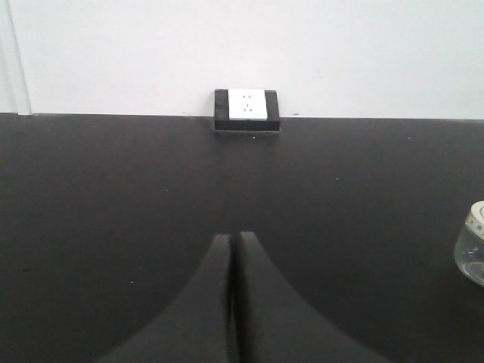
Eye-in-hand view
**Left or right: which way must the jaws travel to line up with the lid? Return JSON.**
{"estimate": "right"}

**Advance the TCP 100 mm along its approach direction: would it remain short of the lid? Return JSON.**
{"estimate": true}

